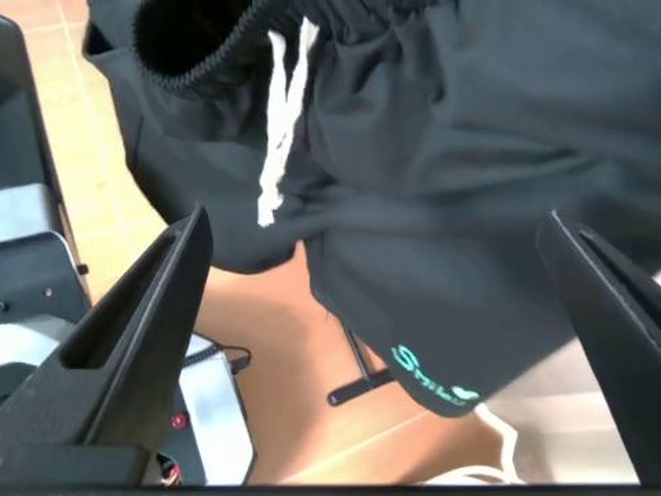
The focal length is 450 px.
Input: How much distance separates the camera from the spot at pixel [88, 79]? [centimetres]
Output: Approximately 147 cm.
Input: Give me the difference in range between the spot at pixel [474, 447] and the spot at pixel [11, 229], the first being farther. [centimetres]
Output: Approximately 83 cm.
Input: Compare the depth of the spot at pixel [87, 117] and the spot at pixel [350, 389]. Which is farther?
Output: The spot at pixel [87, 117].
